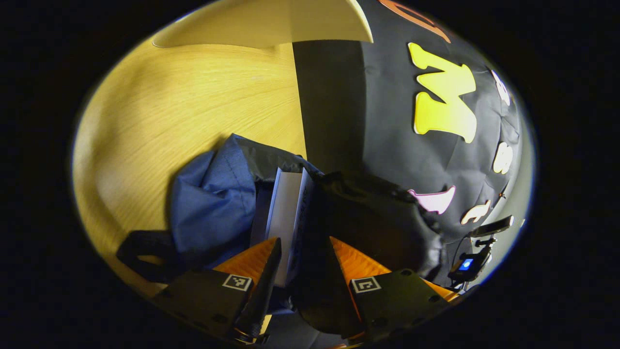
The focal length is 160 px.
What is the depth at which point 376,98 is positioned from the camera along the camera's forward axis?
1.064ft

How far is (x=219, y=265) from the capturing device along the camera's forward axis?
0.251ft

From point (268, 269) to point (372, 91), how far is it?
43.5cm

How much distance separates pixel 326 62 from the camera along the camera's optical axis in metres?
0.285

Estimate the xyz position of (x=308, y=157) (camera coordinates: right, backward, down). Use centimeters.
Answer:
(0.0, -49.1, -7.5)

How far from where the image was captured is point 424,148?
15.07 inches

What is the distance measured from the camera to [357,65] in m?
0.271

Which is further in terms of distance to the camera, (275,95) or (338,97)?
(338,97)

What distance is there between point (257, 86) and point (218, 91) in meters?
0.090

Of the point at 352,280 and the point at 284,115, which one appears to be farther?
the point at 284,115

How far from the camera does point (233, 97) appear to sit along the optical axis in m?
0.155

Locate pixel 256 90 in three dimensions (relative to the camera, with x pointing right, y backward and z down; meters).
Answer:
(-0.081, -0.196, -0.155)

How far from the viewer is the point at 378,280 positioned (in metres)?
0.060

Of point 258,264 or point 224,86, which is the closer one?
point 258,264

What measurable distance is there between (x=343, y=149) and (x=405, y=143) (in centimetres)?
19.6

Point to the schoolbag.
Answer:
(213, 203)

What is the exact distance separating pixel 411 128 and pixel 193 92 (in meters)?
0.493

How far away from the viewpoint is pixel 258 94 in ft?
0.671
